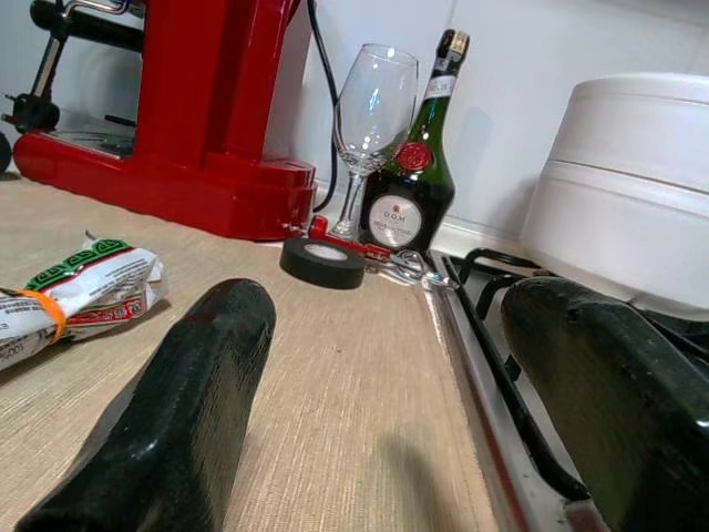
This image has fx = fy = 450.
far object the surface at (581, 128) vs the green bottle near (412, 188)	The green bottle near (412, 188).
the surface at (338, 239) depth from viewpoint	16.9 inches.
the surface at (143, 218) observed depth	15.3 inches.
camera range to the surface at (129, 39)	18.4 inches.
